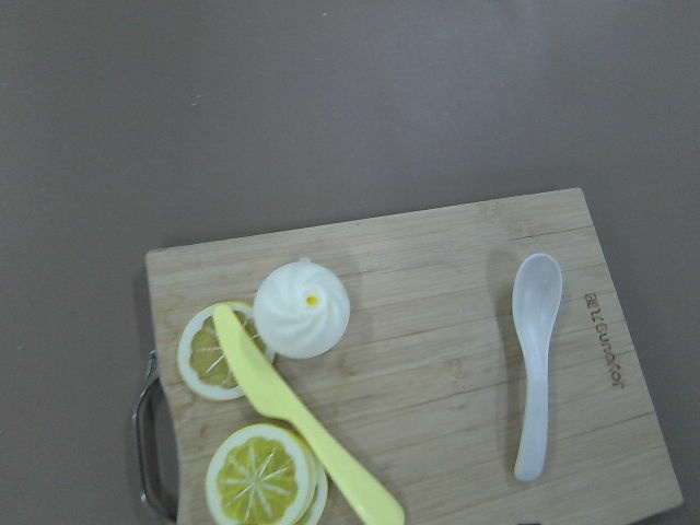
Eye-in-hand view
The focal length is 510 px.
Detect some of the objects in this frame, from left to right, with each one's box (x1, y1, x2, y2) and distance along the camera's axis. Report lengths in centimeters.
- wooden cutting board: [147, 189, 682, 525]; 34.2 cm
- lemon slice: [177, 302, 275, 400]; 30.8 cm
- lemon slice: [206, 423, 318, 525]; 28.8 cm
- yellow plastic knife: [213, 305, 405, 525]; 30.7 cm
- white spoon: [512, 254, 562, 481]; 36.7 cm

